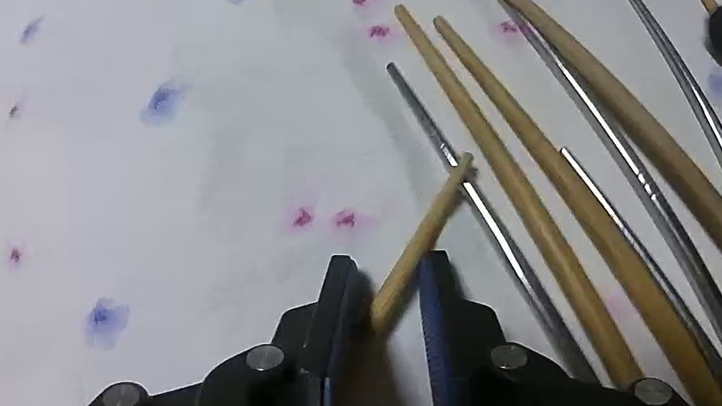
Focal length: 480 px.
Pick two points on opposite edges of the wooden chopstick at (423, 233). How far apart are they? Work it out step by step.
Actual size ≈ 5.6 cm
Opposite edges: (372, 329), (467, 152)
Apparent size = √((467 − 372)² + (329 − 152)²) = 201 px
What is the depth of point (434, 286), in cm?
10.5
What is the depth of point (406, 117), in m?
0.146
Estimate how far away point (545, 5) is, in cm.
16.2
